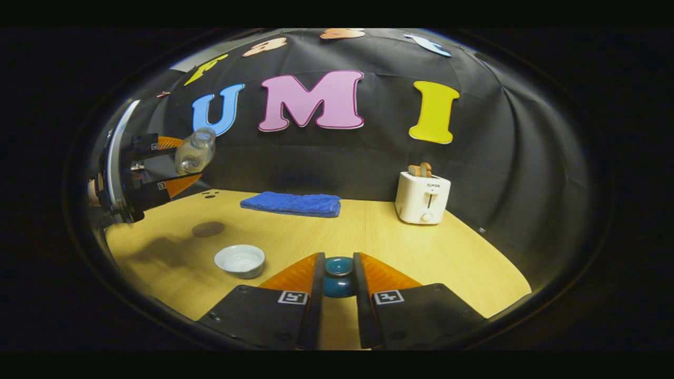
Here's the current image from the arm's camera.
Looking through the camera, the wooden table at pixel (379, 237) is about 37 centimeters away.
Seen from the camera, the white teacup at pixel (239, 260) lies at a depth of 22 centimeters.
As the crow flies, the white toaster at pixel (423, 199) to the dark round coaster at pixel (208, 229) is 62 centimeters.
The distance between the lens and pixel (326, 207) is 50 centimeters.
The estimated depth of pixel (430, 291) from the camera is 6 centimeters.
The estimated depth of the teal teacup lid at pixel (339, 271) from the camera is 12 centimeters.
